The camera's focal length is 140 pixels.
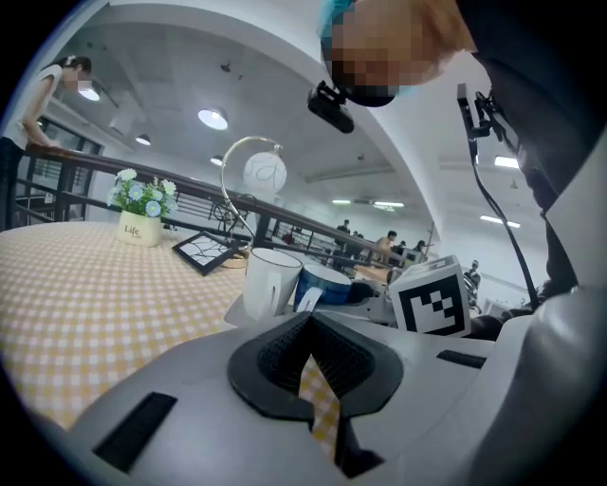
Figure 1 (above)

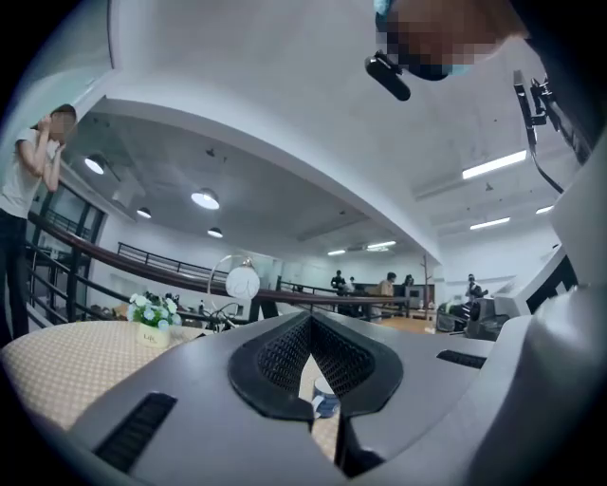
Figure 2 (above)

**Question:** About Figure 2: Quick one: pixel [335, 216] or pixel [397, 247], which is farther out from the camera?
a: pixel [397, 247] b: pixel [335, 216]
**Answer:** a

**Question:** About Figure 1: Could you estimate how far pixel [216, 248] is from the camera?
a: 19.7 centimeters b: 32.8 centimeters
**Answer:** b

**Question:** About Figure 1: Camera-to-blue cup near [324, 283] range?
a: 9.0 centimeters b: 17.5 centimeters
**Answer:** b

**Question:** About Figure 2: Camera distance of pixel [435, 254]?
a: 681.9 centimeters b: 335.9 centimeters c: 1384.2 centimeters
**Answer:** b

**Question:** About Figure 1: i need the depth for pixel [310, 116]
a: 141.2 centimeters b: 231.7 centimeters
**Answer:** b

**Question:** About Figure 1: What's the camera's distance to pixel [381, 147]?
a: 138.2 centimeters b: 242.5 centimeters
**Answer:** a

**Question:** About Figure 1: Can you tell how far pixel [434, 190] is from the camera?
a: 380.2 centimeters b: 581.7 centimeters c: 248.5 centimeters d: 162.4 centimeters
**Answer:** c

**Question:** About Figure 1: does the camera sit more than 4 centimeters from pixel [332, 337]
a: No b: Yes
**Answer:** b

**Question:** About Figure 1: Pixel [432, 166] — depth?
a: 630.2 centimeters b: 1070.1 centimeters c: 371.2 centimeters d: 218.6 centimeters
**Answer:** d

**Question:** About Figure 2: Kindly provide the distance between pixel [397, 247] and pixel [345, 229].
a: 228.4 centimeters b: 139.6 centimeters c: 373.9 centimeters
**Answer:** a

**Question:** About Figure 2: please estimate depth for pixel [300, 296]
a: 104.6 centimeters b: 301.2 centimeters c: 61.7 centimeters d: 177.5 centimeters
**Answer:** a

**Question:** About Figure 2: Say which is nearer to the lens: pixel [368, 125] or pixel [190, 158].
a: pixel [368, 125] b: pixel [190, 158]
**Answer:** a

